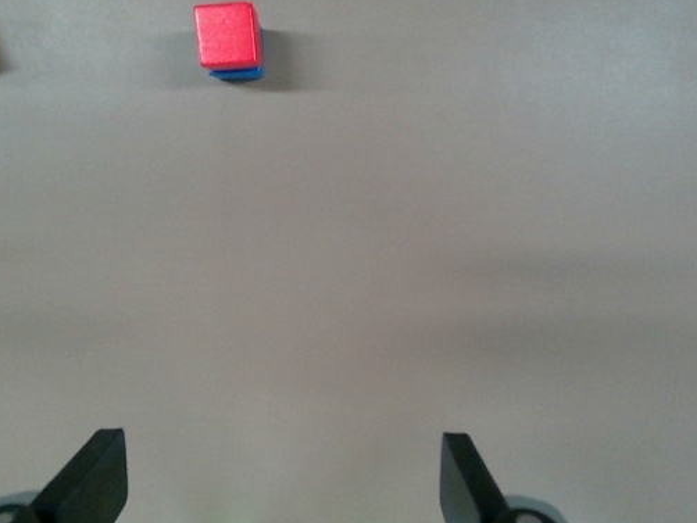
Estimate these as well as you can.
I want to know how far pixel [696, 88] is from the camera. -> 57.1 centimeters
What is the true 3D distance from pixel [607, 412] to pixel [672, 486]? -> 14.1 centimeters
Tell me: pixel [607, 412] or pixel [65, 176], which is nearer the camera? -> Pixel [65, 176]
